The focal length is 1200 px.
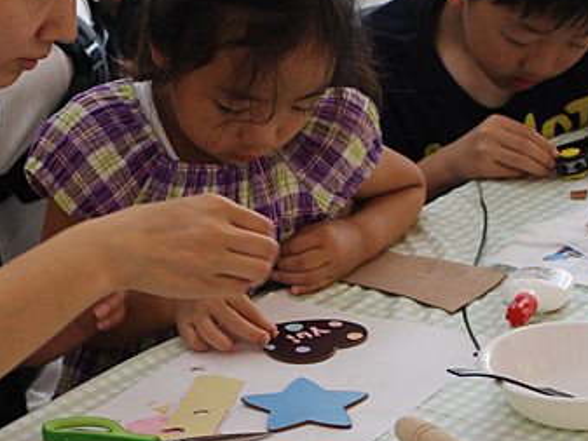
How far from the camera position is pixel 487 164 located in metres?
1.56

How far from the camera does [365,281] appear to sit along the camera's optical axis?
1265mm

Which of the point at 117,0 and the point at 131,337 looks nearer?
the point at 131,337

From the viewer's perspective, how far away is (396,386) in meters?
1.05

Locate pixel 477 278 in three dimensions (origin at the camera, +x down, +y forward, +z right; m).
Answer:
(0.06, 1.25, 0.19)

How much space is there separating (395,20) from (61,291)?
3.56ft

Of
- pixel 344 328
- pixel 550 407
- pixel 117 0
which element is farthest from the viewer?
pixel 117 0

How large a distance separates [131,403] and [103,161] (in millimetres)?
376

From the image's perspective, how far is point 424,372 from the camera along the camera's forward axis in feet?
3.52

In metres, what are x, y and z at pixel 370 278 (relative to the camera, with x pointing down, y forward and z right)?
(0.06, 1.27, 0.08)

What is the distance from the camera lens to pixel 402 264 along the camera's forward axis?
1308 millimetres

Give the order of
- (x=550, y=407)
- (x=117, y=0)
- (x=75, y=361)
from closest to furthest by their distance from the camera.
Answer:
(x=550, y=407) < (x=75, y=361) < (x=117, y=0)

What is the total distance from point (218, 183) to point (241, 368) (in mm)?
323

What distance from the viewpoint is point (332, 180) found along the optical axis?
54.9 inches

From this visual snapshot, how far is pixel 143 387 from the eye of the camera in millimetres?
1052

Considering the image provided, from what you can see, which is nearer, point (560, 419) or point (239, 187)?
point (560, 419)

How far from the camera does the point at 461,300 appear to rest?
1204 mm

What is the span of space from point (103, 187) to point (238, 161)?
0.50 ft

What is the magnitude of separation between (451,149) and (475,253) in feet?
1.03

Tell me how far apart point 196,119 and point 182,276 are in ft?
1.40

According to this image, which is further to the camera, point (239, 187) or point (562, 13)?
point (562, 13)

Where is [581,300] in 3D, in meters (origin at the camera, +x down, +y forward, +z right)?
(0.08, 1.21, 0.28)

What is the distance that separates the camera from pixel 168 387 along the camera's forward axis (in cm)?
105
